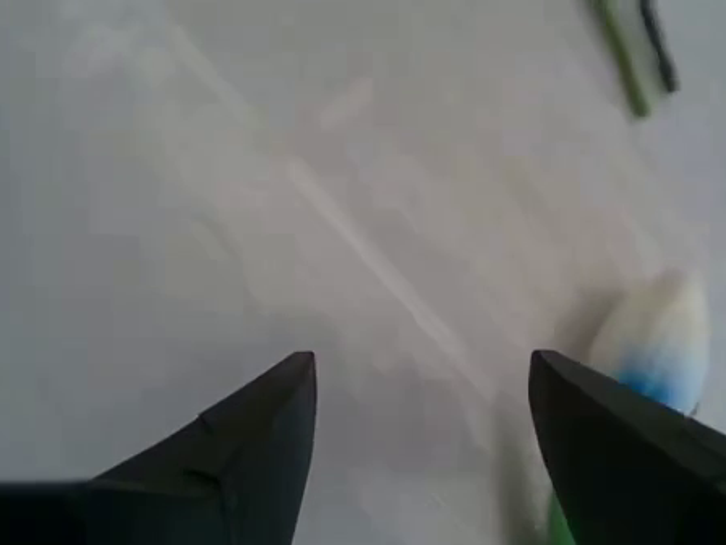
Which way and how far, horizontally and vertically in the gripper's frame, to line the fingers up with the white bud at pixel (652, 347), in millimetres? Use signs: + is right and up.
(85, -25)

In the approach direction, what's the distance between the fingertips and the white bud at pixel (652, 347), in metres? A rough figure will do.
0.06

